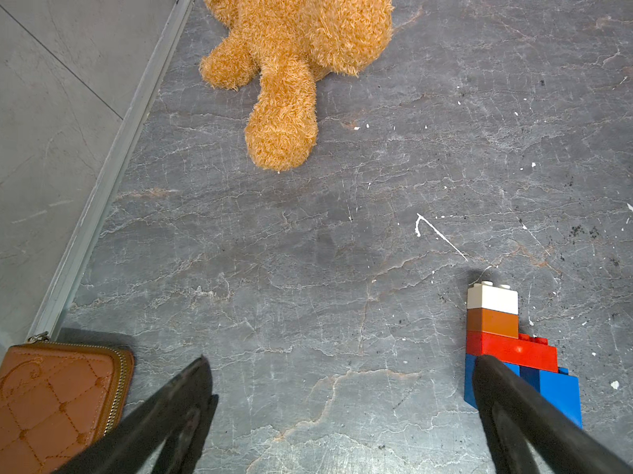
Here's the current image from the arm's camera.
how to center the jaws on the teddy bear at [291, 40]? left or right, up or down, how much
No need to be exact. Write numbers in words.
left: six centimetres / up: thirteen centimetres

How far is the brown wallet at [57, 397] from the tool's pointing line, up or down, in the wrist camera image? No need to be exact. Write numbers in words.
down: thirteen centimetres

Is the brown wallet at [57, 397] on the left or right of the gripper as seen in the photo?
left

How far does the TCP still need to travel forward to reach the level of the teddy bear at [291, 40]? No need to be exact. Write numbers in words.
twenty-seven centimetres

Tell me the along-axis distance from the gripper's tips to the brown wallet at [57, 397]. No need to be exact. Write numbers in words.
seven centimetres

